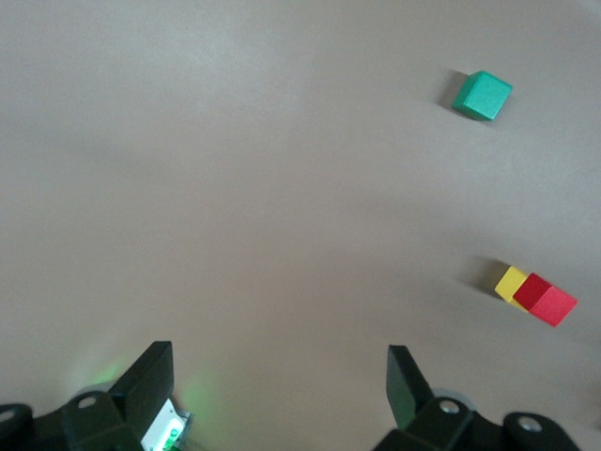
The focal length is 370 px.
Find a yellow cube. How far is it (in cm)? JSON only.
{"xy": [511, 284], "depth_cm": 58.3}
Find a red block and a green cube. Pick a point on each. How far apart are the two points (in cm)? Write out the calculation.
Red block: pixel (545, 301), depth: about 50.8 cm
Green cube: pixel (483, 95), depth: about 49.0 cm
Gap across the image: about 29.9 cm
Depth gap = 50.8 - 49.0 = 1.8 cm
Distance = sqrt(gap across the image^2 + depth gap^2) = sqrt(29.9^2 + 1.8^2) = 30.0 cm
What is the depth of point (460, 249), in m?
0.595
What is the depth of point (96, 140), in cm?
58.4
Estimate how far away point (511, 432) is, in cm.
9.4
